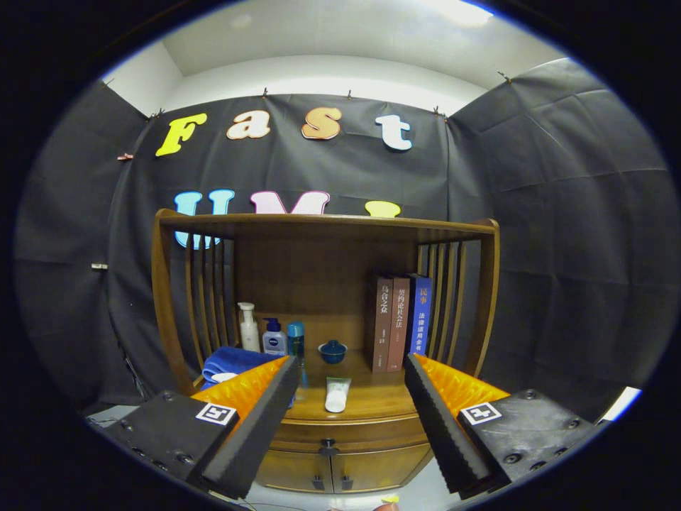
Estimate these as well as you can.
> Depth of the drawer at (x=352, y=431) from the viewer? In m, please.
0.294
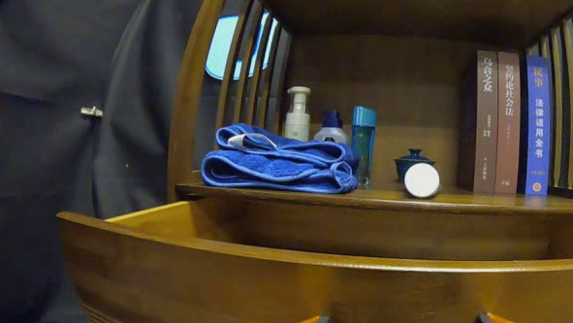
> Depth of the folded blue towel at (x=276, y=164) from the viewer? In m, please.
0.355
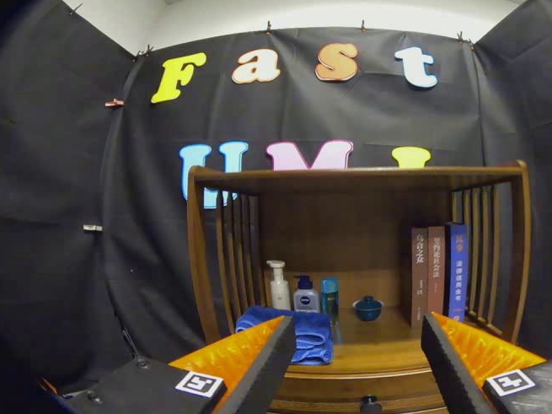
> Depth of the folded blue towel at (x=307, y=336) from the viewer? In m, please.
0.450
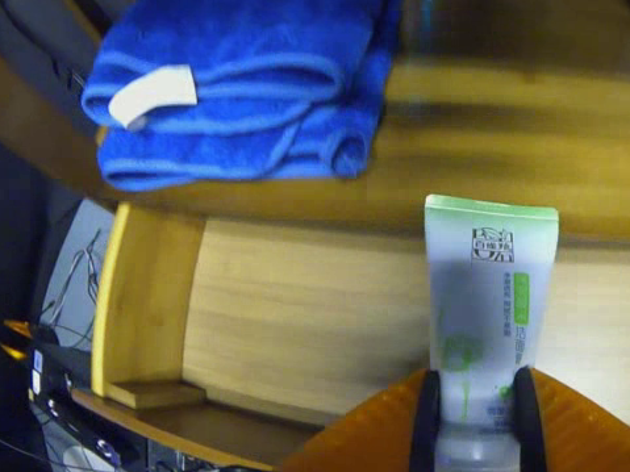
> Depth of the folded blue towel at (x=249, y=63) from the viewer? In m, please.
0.210
